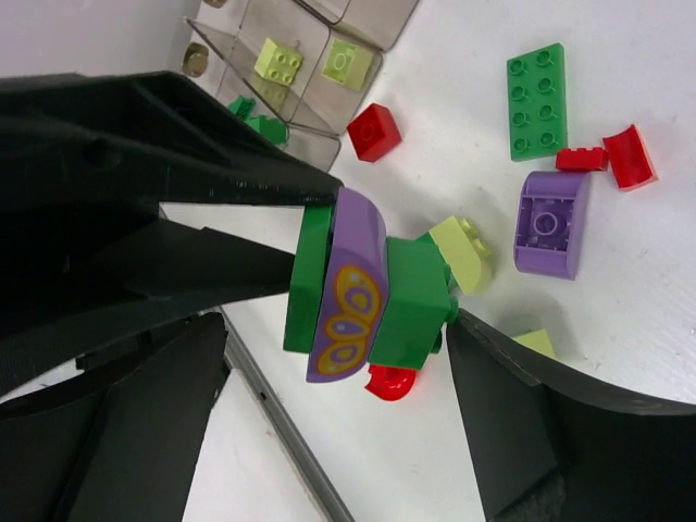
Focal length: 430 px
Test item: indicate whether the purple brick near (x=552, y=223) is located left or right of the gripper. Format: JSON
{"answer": "right"}
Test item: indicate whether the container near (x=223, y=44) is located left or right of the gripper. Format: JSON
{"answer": "left"}
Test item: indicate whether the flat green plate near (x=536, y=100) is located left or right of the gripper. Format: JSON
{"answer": "right"}
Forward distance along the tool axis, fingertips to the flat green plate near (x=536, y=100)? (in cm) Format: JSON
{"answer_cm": 16}
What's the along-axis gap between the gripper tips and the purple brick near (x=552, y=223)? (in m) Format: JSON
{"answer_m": 0.09}
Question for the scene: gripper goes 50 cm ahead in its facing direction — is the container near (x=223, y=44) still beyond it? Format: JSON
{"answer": false}
